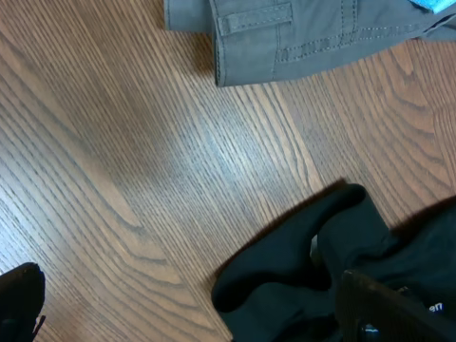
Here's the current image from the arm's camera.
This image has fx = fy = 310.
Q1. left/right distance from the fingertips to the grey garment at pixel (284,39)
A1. Approximately 5.7cm right.

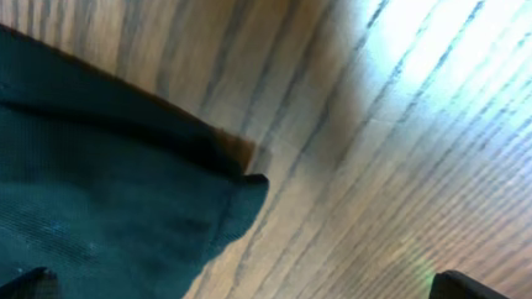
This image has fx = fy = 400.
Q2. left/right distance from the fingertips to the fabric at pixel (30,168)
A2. Approximately 6.1cm left.

